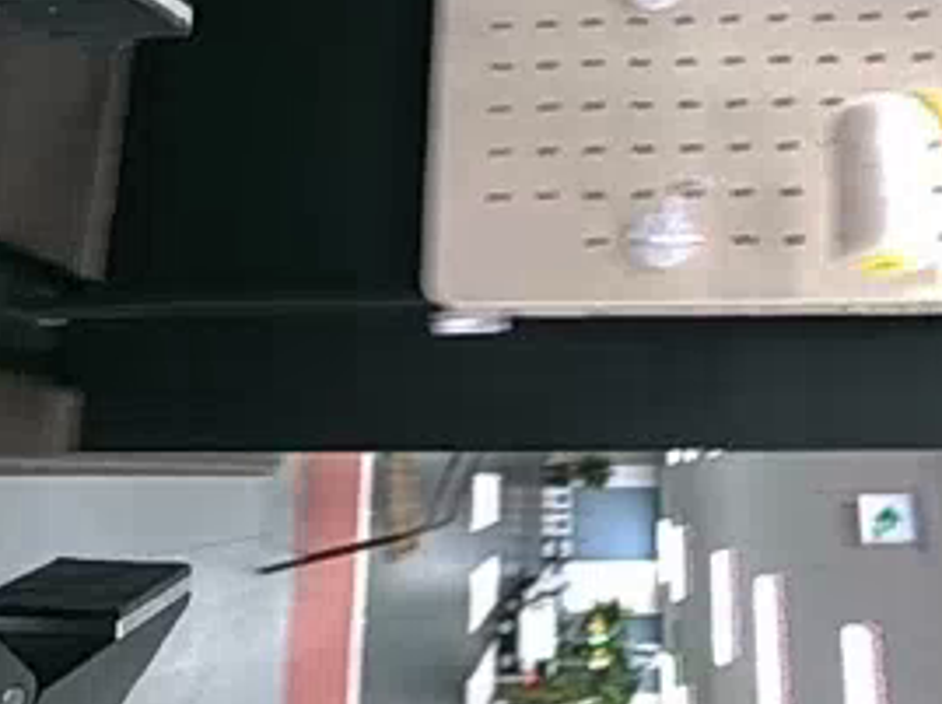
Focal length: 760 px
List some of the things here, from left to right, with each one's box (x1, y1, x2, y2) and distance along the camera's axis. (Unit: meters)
ceiling light: [469, 473, 501, 532], 3.925 m
ceiling light: [469, 557, 501, 634], 4.314 m
ceiling light: [655, 518, 686, 602], 4.411 m
ceiling light: [711, 550, 739, 665], 4.088 m
green exit sign: [858, 494, 921, 546], 3.761 m

